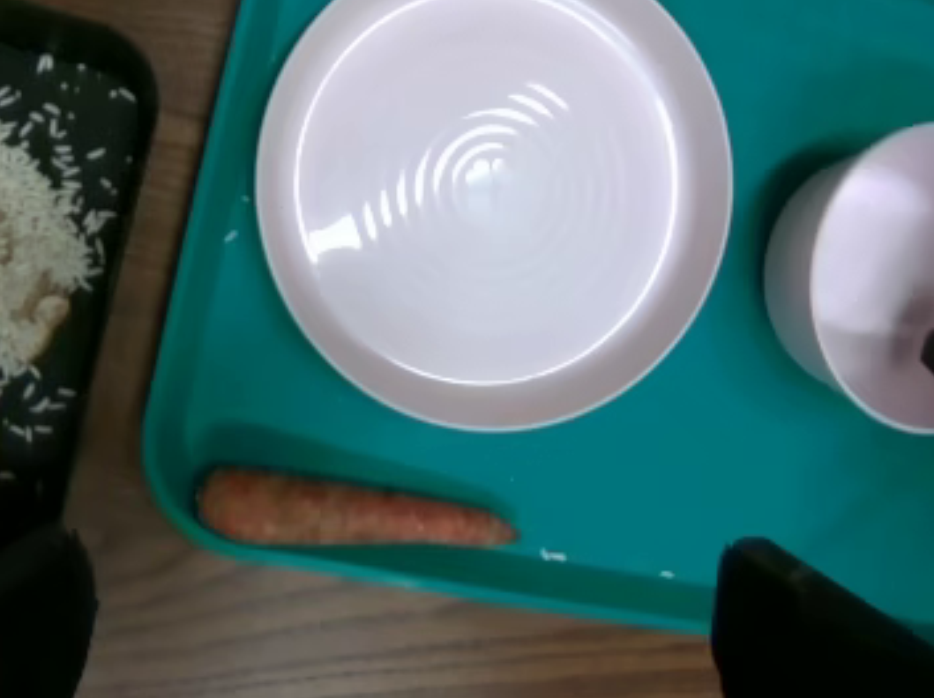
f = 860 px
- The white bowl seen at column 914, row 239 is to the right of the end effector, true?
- yes
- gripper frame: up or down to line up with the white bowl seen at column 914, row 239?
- You'd move down.
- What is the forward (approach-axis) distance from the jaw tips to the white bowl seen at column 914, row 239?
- Looks like 27.2 cm.
